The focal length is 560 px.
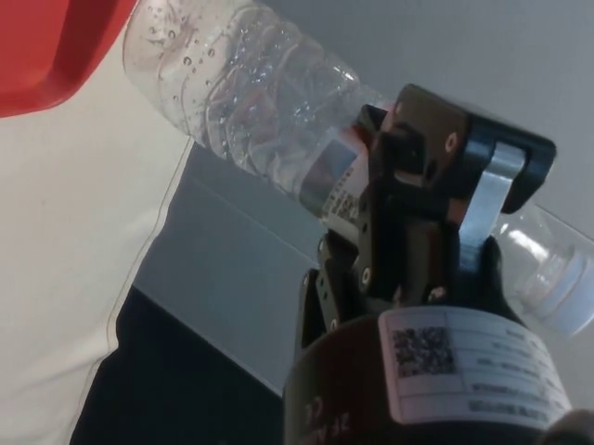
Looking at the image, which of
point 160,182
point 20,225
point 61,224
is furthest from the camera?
point 160,182

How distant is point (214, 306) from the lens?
5.093 feet

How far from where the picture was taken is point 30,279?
0.54m

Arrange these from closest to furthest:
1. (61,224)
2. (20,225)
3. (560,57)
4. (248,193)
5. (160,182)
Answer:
(20,225), (61,224), (160,182), (560,57), (248,193)

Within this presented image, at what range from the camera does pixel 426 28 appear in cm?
114.1

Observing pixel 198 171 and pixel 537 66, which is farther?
pixel 198 171

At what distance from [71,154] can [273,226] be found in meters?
0.92

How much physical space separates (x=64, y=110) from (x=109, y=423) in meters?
1.06

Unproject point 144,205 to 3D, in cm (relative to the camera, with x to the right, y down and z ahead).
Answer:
(-18.1, -3.2, 66.3)

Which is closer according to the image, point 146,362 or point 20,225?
point 20,225

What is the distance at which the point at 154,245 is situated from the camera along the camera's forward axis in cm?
156.3

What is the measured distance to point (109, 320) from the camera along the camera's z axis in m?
0.78

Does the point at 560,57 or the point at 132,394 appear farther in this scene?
the point at 132,394

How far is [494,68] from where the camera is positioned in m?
1.12

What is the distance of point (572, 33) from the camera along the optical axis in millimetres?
1055

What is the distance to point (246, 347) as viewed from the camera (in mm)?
1558

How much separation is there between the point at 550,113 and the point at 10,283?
99.6cm

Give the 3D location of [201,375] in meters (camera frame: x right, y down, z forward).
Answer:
(-0.258, 0.383, 1.513)

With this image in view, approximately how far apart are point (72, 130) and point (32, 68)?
87mm

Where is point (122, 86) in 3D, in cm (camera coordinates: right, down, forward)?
(-15.1, -12.6, 48.9)

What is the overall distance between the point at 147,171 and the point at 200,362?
3.337 feet

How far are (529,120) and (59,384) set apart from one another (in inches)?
37.65

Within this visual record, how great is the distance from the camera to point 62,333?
67.8cm
